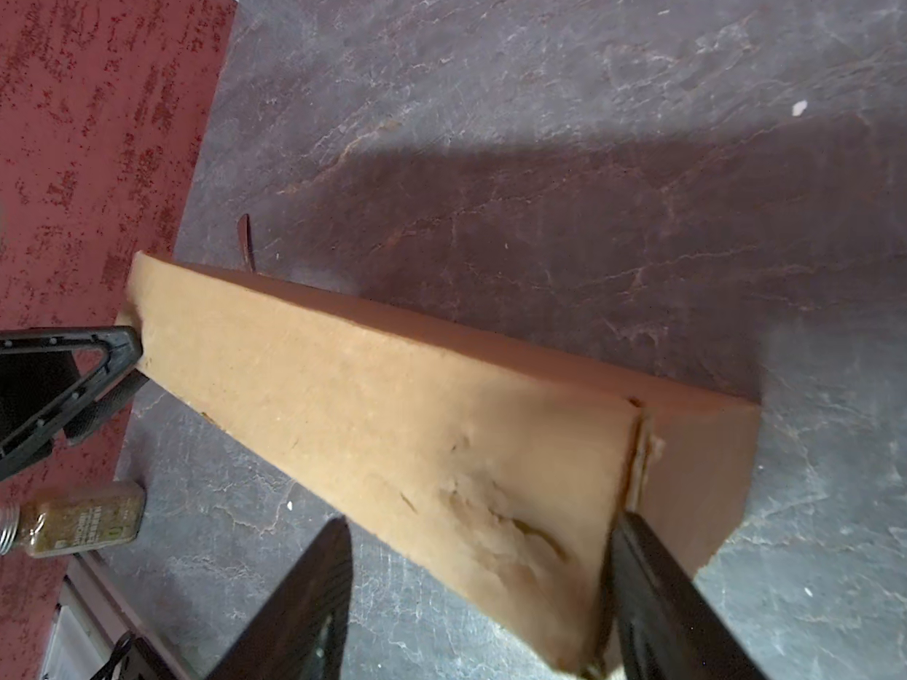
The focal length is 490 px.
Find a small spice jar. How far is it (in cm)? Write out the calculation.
Position in the image: (83, 520)
Edges: (61, 491), (68, 553)
Apparent span = √((68 - 61)² + (553 - 491)²) = 62 px
Physical span ≈ 5.6 cm
Depth = focal length · physical span / apparent span = 490 · 5.6 / 62 = 44.3 cm
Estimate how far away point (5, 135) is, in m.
0.537
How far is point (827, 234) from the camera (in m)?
0.221
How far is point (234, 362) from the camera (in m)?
0.184
